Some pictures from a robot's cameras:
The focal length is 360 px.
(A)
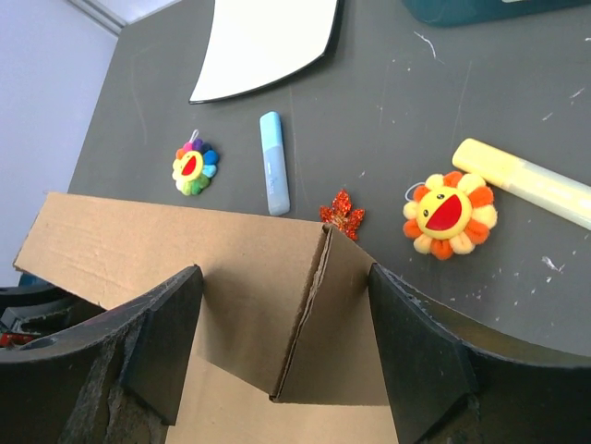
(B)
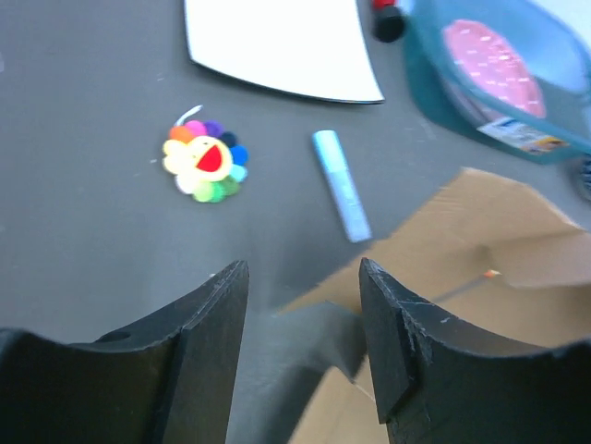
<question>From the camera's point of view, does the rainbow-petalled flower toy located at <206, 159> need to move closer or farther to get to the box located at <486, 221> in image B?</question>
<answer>closer</answer>
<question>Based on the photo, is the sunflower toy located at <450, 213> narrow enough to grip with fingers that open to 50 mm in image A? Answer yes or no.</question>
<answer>no</answer>
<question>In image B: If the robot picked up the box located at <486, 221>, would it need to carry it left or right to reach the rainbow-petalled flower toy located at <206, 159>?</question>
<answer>left</answer>
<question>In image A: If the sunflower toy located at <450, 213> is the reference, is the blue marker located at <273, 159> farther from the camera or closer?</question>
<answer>farther</answer>
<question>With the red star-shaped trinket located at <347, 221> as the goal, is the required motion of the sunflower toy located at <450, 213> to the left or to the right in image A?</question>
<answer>left</answer>
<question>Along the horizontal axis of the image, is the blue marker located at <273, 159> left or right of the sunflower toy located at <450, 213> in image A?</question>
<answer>left</answer>
